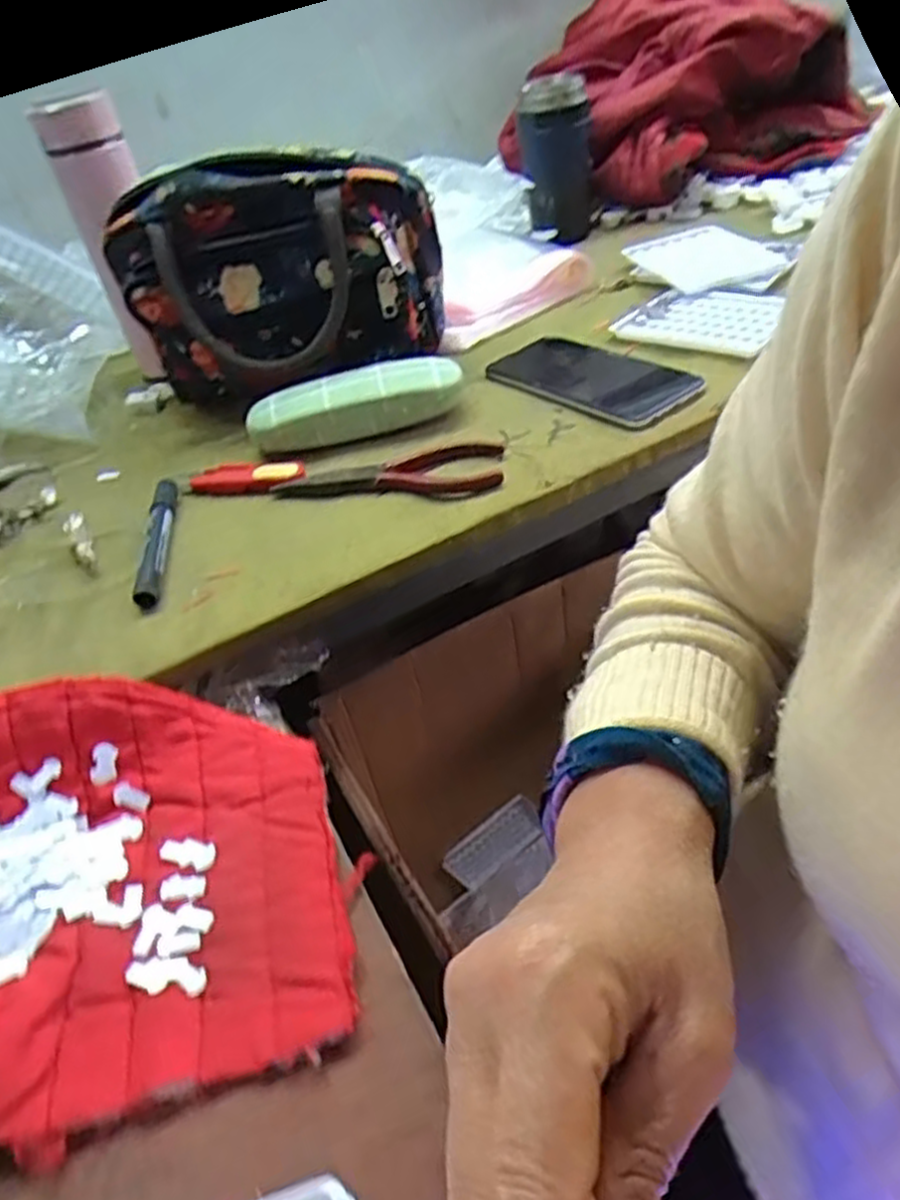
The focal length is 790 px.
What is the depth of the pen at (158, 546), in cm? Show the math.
Opposite edges: (170, 479), (143, 613)
Actual size across the line of sight ≈ 8.8 cm
Size in the image = √((170 − 143)² + (613 − 479)²) = 137 px
Depth = focal length × actual size / size in the image = 790 × 8.8 / 137 = 50.7 cm
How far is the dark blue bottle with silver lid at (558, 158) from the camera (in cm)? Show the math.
Opposite edges: (553, 73), (566, 245)
Actual size across the line of sight ≈ 18.4 cm
Size in the image = √((566 − 553)² + (245 − 73)²) = 172 px
Depth = focal length × actual size / size in the image = 790 × 18.4 / 172 = 84.5 cm
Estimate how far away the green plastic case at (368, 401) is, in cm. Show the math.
Opposite edges: (246, 431), (464, 377)
Actual size across the line of sight ≈ 16.3 cm
Size in the image = √((464 − 246)² + (431 − 377)²) = 225 px
Depth = focal length × actual size / size in the image = 790 × 16.3 / 225 = 57.2 cm
